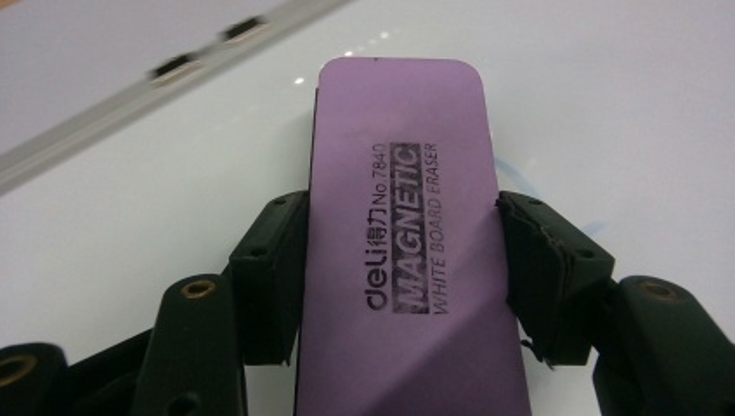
**Question:** How far from the camera would you say the purple eraser at (403,241) is? Answer in a sentence.
**Answer:** It's roughly 87 millimeters from the lens.

**Question:** Estimate depth: the spot at (45,30). Tell me briefly.
**Answer:** 189 millimeters or so.

**Question:** What's the distance to the spot at (565,151) from the camera position? Tell me briefly.
**Answer:** About 137 millimeters.

**Question:** depth of the spot at (453,141)
Tell me briefly.
**Answer:** Close to 98 millimeters.

**Question:** From where this photo was taken, how far away is the spot at (593,344)? Tell me briefly.
**Answer:** Roughly 68 millimeters.

**Question:** I need the actual distance from the purple eraser at (403,241) to the spot at (345,155), not the on-screen one. Tell me briefly.
**Answer:** Approximately 27 millimeters.

